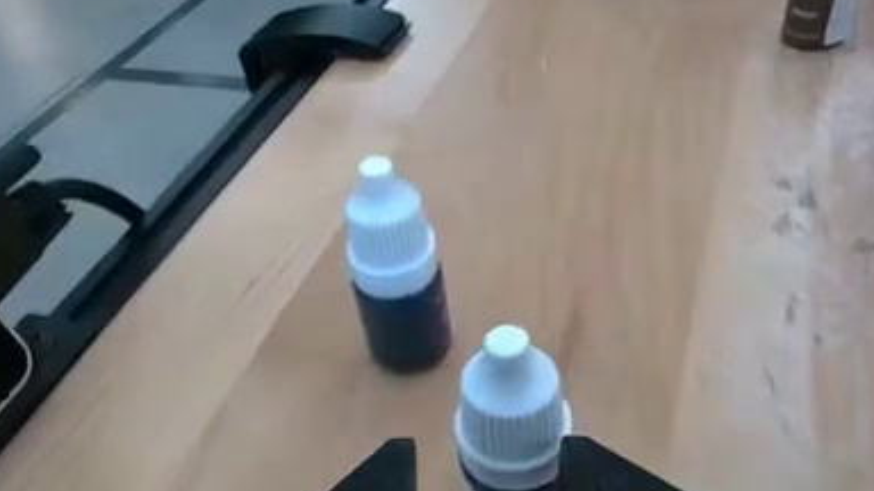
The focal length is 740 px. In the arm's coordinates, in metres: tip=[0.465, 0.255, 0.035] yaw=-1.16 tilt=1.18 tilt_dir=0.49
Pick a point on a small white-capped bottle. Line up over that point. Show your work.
Small white-capped bottle: at (513, 473)
Going straight down, the gripper lands at: (483, 463)
Gap right in the picture ≈ 0.004 m
Gap up in the picture ≈ -0.001 m
Picture right, in the arm's axes = (cos(yaw), sin(yaw)) = (cos(-1.16), sin(-1.16)) = (0.399, -0.917)
Picture up, in the arm's axes = (-sin(yaw), cos(yaw)) = (0.917, 0.399)
Move = gap right × picture right + gap up × picture up = 0.004 × (0.399, -0.917) + (-0.001) × (0.917, 0.399) = (0.001, -0.004) m
Goal = tip + move = (0.465, 0.255) + (0.001, -0.004) = (0.466, 0.251) m
Distance to move = √(0.001² + (-0.004)²) = 0.004 m
Lined up before moving (within 0.02 m)? 0.004 < 0.02, so yes
